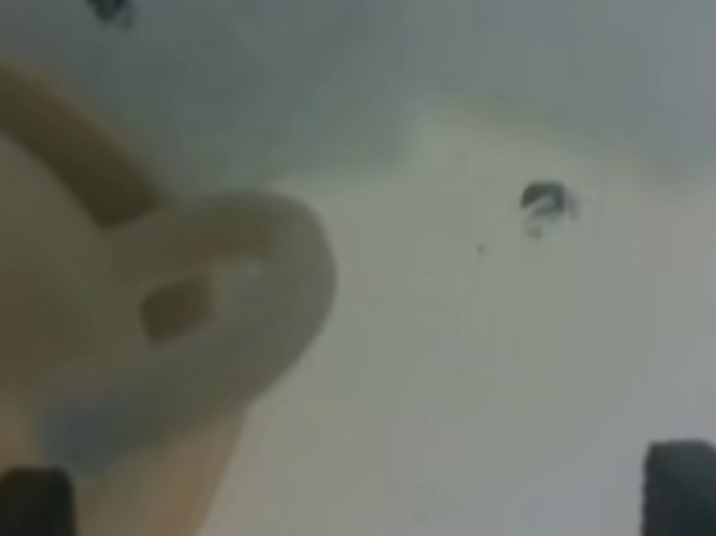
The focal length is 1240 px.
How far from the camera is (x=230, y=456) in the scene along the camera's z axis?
7.59 inches

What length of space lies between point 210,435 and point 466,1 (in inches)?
2.96

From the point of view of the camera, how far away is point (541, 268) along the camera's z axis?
190mm

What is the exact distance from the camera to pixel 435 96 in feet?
0.59

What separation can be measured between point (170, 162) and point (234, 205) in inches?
0.46

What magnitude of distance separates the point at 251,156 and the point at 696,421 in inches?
3.18

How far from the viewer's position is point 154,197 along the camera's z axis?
0.18 metres

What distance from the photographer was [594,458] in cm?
19.9

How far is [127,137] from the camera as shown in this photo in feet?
0.58

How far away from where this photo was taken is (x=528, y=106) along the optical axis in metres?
0.18

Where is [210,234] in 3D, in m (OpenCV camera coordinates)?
(-0.020, -0.005, 0.172)

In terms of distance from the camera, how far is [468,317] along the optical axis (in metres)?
0.19

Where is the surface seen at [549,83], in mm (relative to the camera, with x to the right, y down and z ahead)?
(28, -27, 183)

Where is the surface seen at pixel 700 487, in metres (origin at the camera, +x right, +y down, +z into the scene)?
(0.028, 0.018, 0.107)

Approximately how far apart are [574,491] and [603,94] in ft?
0.20

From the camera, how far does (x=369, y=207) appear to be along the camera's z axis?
185 mm

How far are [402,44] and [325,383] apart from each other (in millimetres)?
53

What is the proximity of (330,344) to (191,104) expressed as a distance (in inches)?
1.65
